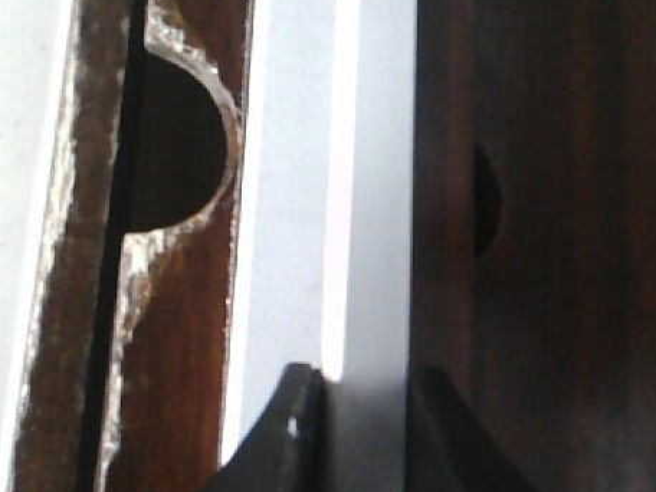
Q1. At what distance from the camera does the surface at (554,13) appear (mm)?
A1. 207 mm.

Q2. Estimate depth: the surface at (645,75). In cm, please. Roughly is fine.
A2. 21 cm.

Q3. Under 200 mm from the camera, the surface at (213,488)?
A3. Yes.

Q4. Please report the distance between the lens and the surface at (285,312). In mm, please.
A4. 134 mm.

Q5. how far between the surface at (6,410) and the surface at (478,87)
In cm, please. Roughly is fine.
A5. 14 cm.

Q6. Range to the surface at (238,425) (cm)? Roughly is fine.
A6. 13 cm.

